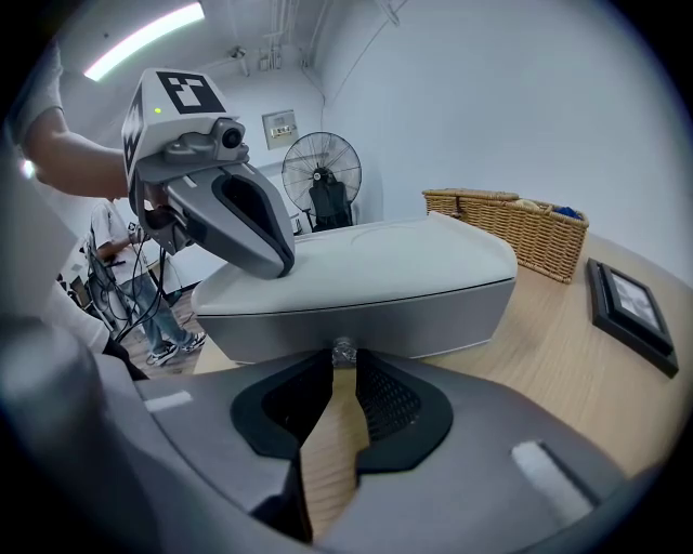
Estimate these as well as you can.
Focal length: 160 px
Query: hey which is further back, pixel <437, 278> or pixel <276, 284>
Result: pixel <276, 284>
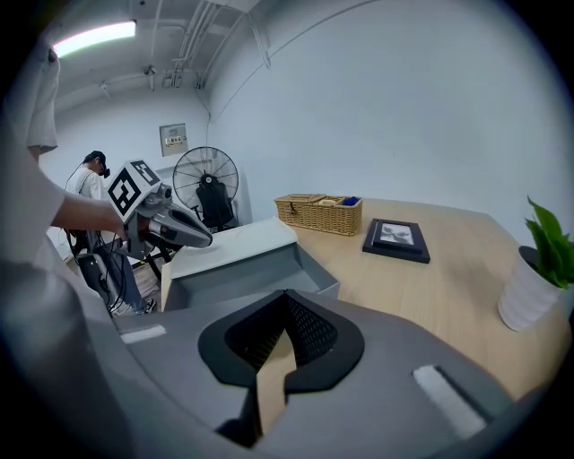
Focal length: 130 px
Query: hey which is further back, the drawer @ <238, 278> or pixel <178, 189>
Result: pixel <178, 189>
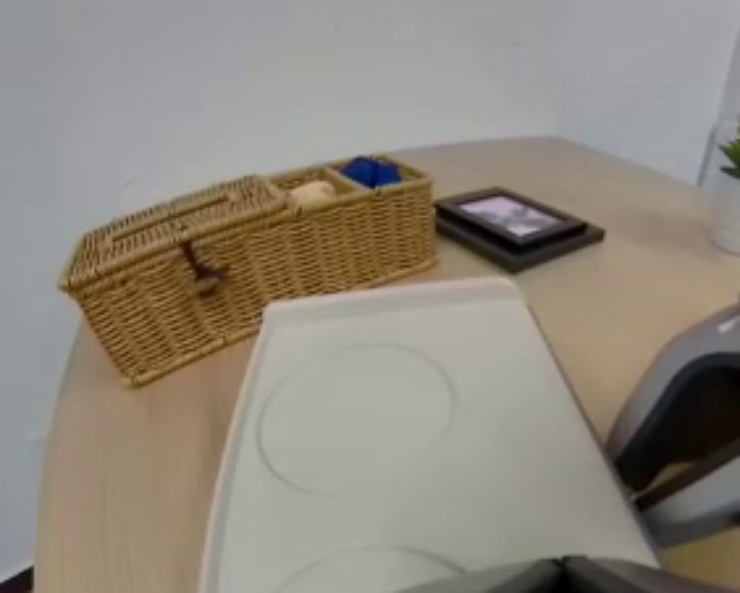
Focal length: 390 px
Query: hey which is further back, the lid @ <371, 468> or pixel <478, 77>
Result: pixel <478, 77>
